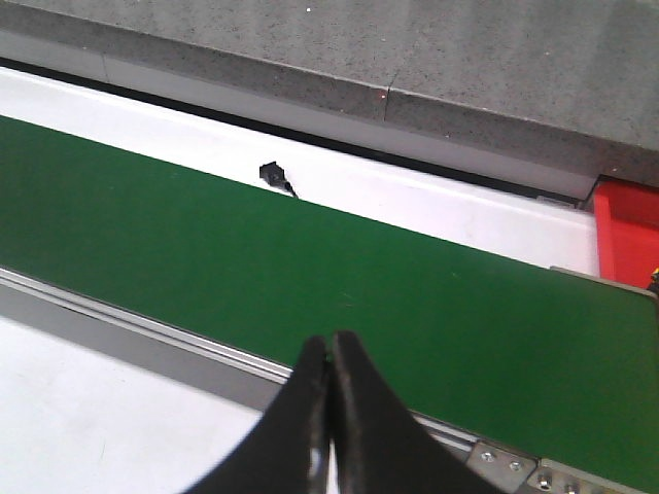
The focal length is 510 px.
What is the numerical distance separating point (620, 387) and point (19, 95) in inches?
27.68

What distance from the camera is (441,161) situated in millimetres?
564

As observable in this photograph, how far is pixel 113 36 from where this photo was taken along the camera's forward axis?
1.933 ft

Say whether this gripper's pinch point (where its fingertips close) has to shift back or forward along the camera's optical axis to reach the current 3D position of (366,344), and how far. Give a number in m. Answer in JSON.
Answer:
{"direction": "forward", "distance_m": 0.208}

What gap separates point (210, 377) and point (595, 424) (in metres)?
0.242

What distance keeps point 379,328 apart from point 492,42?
429mm

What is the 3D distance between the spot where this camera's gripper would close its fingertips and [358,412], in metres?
0.037

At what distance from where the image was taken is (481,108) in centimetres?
49.3

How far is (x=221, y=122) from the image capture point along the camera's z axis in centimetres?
62.5

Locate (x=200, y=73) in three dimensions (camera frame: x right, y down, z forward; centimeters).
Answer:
(-14.4, -18.4, 58.2)

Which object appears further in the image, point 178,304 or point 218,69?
point 218,69

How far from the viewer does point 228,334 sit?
323mm

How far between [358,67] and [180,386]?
1.199 ft

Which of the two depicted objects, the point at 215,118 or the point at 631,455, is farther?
the point at 215,118

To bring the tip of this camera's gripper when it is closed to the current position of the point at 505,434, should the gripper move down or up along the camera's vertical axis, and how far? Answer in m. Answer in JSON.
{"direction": "down", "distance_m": 0.081}

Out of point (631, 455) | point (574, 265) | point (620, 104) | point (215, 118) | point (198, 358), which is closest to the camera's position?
point (631, 455)

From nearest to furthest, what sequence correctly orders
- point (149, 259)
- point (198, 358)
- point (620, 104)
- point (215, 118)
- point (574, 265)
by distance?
point (198, 358) < point (149, 259) < point (574, 265) < point (620, 104) < point (215, 118)

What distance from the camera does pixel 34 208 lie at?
0.400 meters

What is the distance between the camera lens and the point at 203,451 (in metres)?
0.339

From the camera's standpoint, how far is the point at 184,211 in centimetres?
40.1

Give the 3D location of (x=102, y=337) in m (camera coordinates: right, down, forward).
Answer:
(-0.161, 0.073, 0.367)

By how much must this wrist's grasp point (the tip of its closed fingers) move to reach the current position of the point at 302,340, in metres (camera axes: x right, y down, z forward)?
(-0.018, 0.035, 0.207)

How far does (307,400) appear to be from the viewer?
0.273ft

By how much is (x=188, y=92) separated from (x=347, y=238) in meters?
0.339

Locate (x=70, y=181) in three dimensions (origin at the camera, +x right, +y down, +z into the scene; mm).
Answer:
(-212, -44, 424)

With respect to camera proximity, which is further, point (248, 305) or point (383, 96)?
point (383, 96)

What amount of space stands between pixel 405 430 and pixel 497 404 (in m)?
0.254
